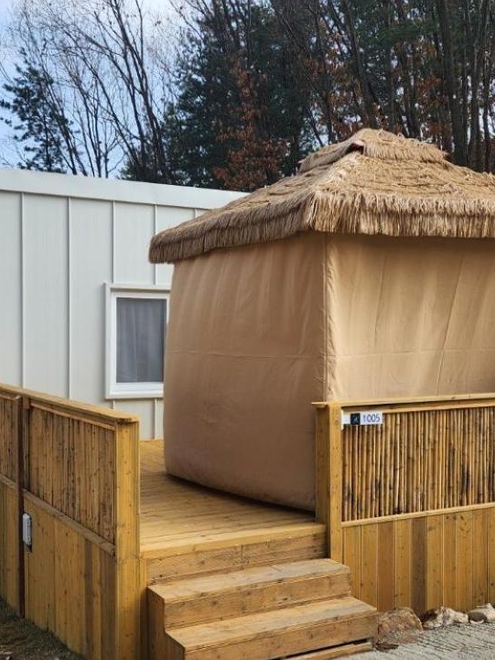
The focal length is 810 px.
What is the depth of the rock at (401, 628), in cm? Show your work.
Edges: (376, 628), (422, 628)
Physical size ≈ 25.4 cm
Size in the image = 422 − 376 = 46 px
Distance from the camera = focal length × physical size / size in the image = 810 × 25.4 / 46 = 447.3 cm
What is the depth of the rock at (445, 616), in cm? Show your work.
Edges: (422, 621), (468, 614)
Physical size ≈ 27.0 cm
Size in the image = √((468 − 422)² + (621 − 614)²) = 47 px
Distance from the camera = focal length × physical size / size in the image = 810 × 27.0 / 47 = 465.3 cm
